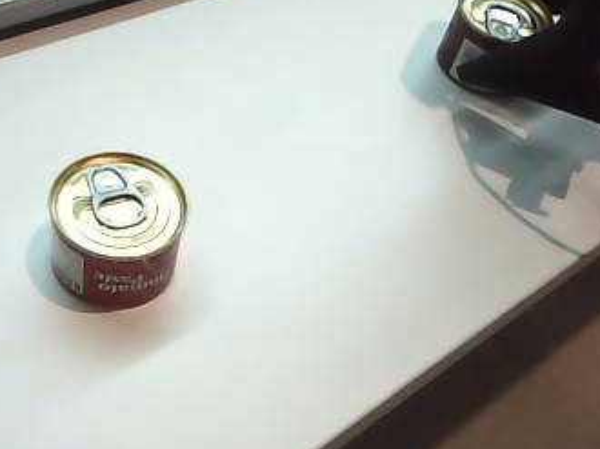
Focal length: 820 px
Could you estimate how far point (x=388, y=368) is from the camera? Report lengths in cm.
34.4 centimetres
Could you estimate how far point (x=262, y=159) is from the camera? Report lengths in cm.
40.4 centimetres
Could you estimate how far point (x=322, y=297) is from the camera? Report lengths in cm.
36.0 centimetres
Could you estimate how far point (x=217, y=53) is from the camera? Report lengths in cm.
44.7 centimetres
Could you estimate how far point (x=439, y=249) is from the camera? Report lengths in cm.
39.3 centimetres
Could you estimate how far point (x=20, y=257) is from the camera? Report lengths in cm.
33.7 centimetres
